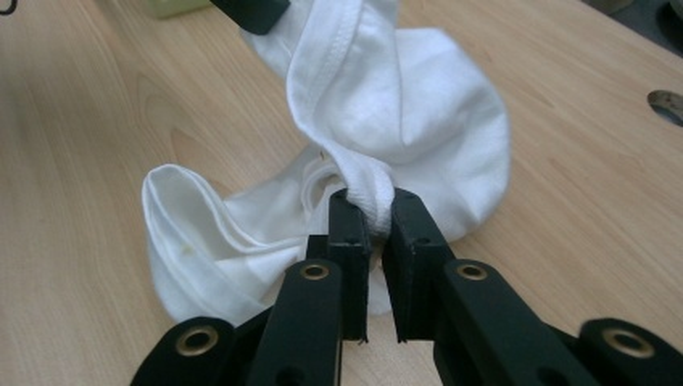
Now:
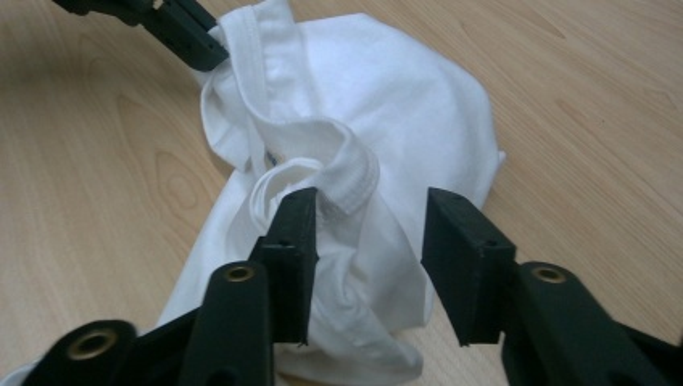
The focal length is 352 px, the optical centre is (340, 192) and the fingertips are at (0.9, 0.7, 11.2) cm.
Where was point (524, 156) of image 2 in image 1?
[524, 204]
